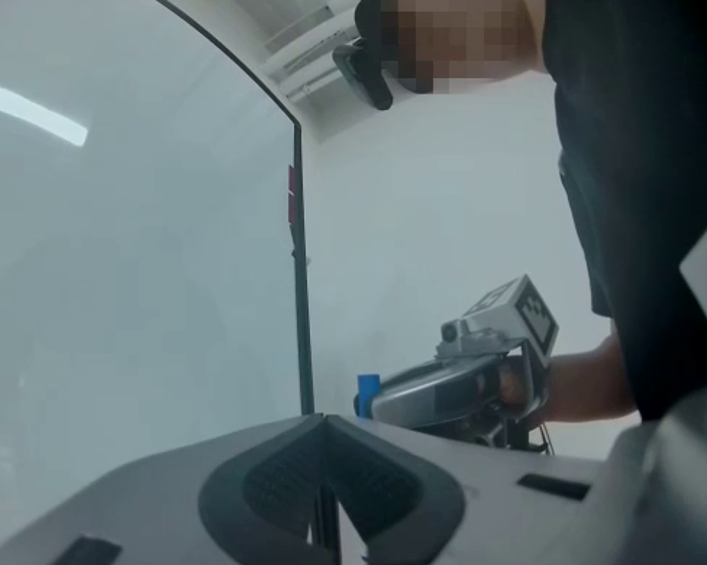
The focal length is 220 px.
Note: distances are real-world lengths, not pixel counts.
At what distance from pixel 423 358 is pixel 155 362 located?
734mm

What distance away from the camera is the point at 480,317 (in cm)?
19.5

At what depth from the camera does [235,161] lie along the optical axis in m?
0.22

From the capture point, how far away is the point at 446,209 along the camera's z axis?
0.84 meters

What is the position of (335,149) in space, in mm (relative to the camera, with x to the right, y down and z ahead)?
(-94, -821, 1259)

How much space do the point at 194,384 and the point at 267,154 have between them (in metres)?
0.31

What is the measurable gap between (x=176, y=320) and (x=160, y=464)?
0.11 m

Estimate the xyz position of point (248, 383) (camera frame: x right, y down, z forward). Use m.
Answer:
(-0.089, 0.086, 0.160)

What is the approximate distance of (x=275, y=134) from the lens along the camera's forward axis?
319 mm

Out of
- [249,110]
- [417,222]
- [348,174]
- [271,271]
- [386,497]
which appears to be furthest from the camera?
[348,174]

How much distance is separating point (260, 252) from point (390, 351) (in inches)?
25.42

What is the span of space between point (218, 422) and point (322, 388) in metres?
0.67

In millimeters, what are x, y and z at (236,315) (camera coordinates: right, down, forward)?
(-101, 27, 172)

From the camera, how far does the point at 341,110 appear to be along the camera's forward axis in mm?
1400

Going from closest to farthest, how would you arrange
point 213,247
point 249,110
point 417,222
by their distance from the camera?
point 213,247
point 249,110
point 417,222

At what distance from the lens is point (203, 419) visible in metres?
0.12

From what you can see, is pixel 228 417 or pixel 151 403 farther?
pixel 228 417

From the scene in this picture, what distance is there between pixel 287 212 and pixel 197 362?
22.4 centimetres

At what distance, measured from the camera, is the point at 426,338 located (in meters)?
0.72

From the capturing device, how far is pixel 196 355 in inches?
5.02

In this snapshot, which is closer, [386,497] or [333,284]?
[386,497]

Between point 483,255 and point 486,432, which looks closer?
point 486,432

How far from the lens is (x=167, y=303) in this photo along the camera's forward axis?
119mm
